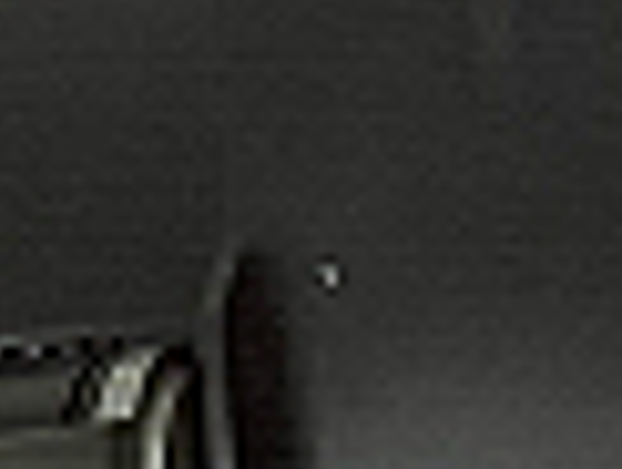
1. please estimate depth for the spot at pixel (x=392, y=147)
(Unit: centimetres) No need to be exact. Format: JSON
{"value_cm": 42}
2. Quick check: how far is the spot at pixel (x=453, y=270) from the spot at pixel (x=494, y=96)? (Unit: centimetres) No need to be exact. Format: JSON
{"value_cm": 8}
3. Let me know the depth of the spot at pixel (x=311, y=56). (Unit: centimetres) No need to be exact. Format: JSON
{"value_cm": 44}
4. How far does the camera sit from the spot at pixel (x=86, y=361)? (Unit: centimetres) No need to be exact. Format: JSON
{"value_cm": 36}
